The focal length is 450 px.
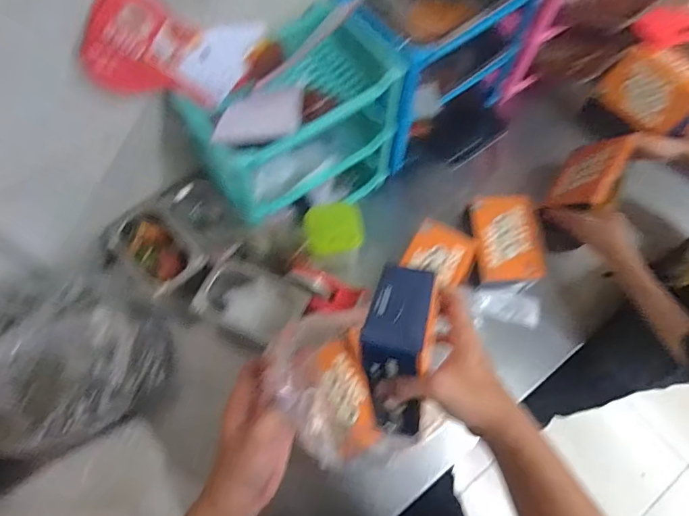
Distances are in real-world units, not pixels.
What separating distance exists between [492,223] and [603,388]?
562 mm

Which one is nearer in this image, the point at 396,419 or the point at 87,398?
the point at 396,419

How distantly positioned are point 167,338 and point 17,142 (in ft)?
1.25

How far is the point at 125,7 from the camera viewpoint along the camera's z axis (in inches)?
20.84

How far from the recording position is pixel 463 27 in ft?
2.34

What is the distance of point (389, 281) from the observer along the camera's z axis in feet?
1.55

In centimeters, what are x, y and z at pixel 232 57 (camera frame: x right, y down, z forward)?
(-16.7, -30.0, 66.9)

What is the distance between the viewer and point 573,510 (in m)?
0.36

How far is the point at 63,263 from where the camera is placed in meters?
0.77

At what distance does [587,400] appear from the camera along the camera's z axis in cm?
116.6

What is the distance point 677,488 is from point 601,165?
1.22m

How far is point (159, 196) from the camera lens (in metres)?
0.82

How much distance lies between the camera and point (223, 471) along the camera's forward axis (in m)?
0.42

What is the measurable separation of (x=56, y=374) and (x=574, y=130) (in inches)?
43.97

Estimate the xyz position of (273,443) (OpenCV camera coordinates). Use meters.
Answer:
(-0.069, 0.179, 0.433)

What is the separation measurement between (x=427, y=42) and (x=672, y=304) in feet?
1.81

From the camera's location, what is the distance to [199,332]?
858 millimetres

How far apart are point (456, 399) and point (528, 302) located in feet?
1.65

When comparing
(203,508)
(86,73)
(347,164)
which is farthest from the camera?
(347,164)

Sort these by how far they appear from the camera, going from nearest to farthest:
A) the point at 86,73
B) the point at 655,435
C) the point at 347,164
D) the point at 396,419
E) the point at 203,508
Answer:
the point at 203,508, the point at 396,419, the point at 86,73, the point at 347,164, the point at 655,435

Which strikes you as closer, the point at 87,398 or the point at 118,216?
the point at 87,398

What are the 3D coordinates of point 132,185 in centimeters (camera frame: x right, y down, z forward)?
(-37.1, -12.7, 78.3)

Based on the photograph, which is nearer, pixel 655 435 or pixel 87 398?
pixel 87 398
